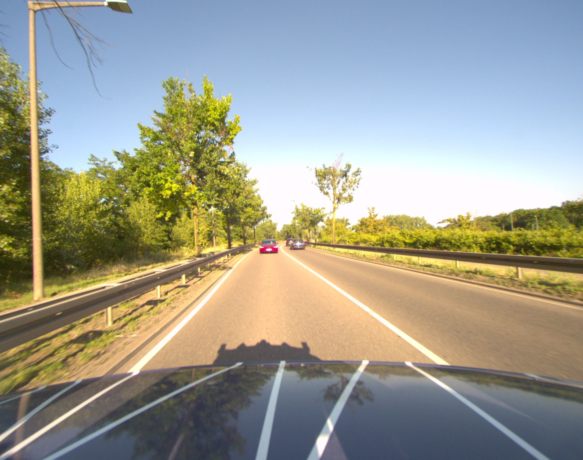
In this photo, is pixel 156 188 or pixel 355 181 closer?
pixel 156 188

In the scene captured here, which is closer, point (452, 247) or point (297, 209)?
point (452, 247)

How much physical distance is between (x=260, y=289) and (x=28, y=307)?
20.6ft

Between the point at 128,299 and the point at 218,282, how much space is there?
16.5 feet

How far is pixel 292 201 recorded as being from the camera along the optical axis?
163 ft

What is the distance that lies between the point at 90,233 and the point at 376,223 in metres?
27.8

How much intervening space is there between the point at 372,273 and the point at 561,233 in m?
7.23

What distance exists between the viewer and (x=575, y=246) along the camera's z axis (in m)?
8.84

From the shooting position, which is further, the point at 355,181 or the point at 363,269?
the point at 355,181

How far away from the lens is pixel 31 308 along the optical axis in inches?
246

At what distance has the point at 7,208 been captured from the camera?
24.3 feet

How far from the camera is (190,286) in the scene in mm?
8286

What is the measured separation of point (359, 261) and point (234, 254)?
11.7m

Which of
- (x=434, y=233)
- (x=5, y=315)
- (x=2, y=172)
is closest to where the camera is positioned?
(x=5, y=315)

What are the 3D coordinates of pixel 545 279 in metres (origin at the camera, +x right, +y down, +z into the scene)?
(6.89, 1.36, 6.83)

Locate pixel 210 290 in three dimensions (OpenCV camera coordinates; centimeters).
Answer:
(-266, 197, 776)

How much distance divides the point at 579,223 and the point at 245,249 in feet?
91.8

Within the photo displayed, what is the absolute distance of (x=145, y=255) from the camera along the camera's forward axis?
829 inches

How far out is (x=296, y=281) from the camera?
349 inches

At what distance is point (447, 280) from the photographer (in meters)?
7.93

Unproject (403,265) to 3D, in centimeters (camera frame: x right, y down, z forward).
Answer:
(504, 161, 1112)

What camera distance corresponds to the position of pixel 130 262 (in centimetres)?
1651

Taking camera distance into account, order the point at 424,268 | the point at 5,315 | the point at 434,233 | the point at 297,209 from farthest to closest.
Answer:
the point at 297,209 > the point at 434,233 > the point at 424,268 > the point at 5,315
